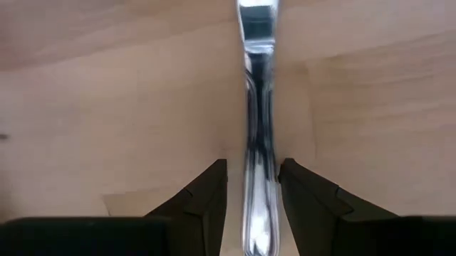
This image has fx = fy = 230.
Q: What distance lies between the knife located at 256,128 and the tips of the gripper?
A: 21 mm.
